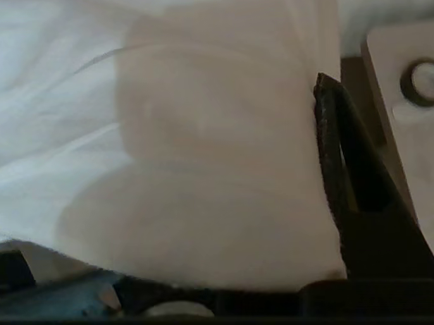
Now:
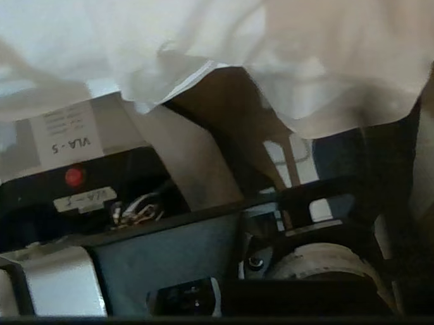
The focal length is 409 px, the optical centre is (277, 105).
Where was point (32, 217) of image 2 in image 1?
out of view
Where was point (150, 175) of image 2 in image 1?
[11, 285]
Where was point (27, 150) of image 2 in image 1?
out of view
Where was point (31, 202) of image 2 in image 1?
out of view
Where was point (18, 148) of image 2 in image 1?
out of view
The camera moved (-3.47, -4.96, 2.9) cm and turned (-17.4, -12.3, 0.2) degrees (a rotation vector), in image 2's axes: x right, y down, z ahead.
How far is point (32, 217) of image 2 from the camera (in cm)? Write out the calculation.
Same point in image 1: out of view, so can't triangulate
Depth by eye ≈ 66.3 cm
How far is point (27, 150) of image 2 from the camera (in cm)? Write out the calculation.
Same point in image 1: out of view, so can't triangulate
Depth by eye ≈ 65.8 cm
